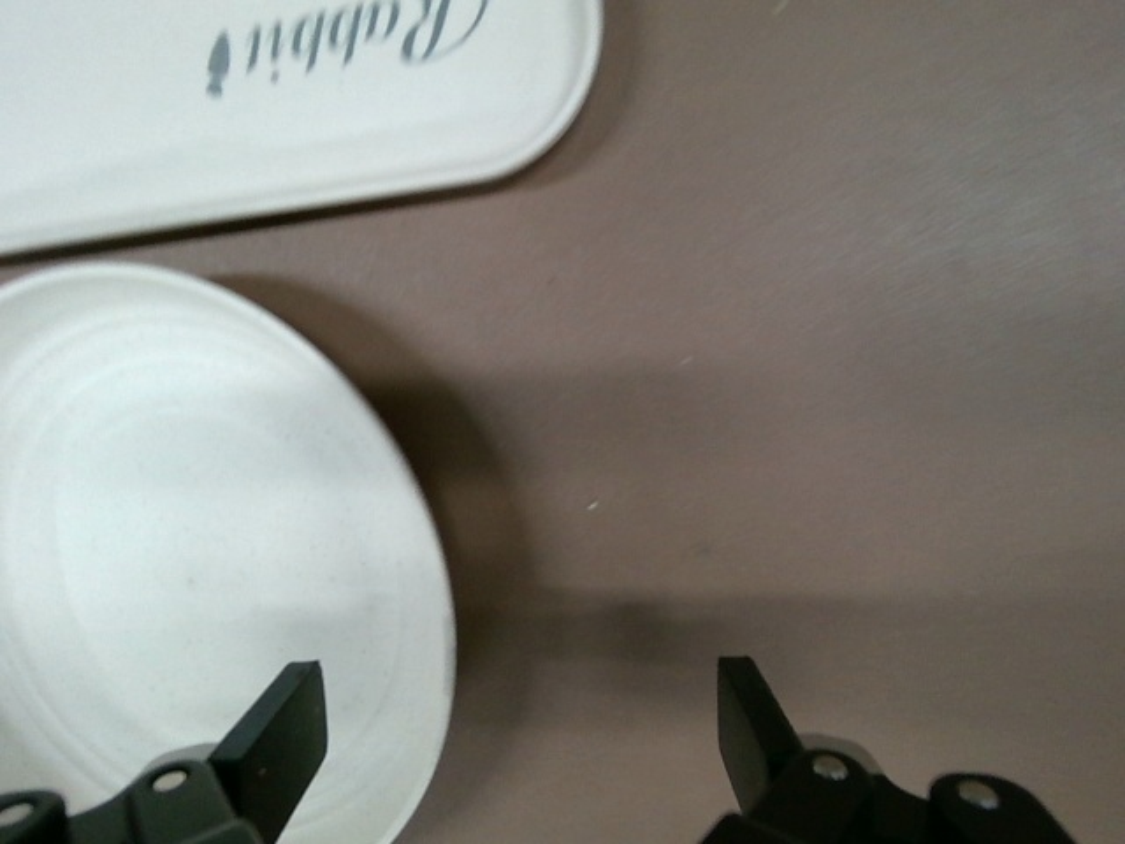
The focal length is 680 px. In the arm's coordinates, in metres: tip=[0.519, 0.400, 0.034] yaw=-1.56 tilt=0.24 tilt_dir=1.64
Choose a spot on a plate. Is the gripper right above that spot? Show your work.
Plate: pixel (217, 523)
Going straight down, the gripper lands at: (557, 613)
Error right in the picture ≈ -0.109 m
Error up in the picture ≈ 0.023 m
Picture right, in the arm's axes = (cos(yaw), sin(yaw)) = (cos(-1.56), sin(-1.56)) = (0.011, -1.000)
Picture up, in the arm's axes = (-sin(yaw), cos(yaw)) = (1.000, 0.011)
Move = error right × picture right + error up × picture up = -0.109 × (0.011, -1.000) + 0.023 × (1.000, 0.011) = (0.022, 0.109) m
Target = tip + move = (0.519, 0.400) + (0.022, 0.109) = (0.541, 0.509) m
Length of the move = √(0.022² + 0.109²) = 0.111 m
Lined up (within 0.02 m)? 0.111 ≥ 0.02, so no
